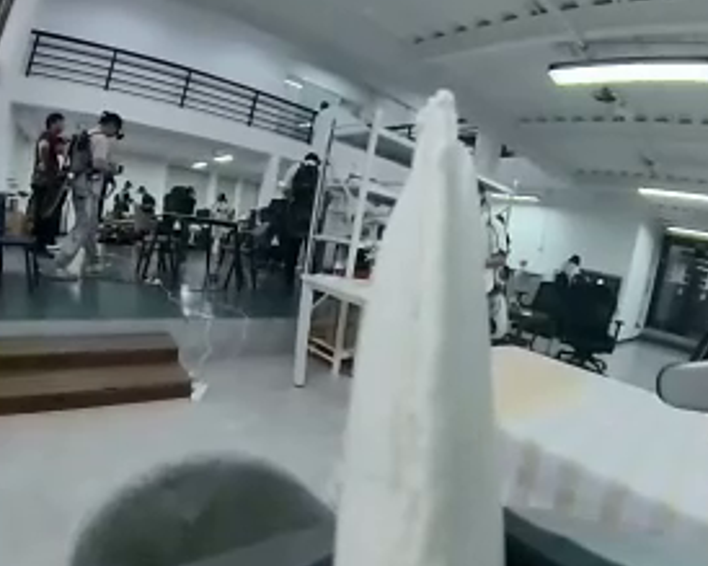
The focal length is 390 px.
Estimate the camera's range to the point at (375, 122). Use m. Digits only.

2.7

How far off is the point at (375, 122) from the point at (556, 200), in m? Digits only.

3.0

Depth of the point at (184, 290) from the viewer, in m? Digits only.

3.6

How far back from the lens is the point at (210, 303), in m? Digits only.

3.3

Please tell me the depth of the point at (598, 332) as seen from the camera. Use m. Digits only.

3.6

For this image, determine the depth of the point at (388, 11). Use m. Digits only.

2.8

Is the point at (556, 200) less than 10 m from the camera? True or false?

True.

Depth reading at the point at (559, 184), in m? Digits only.

4.3

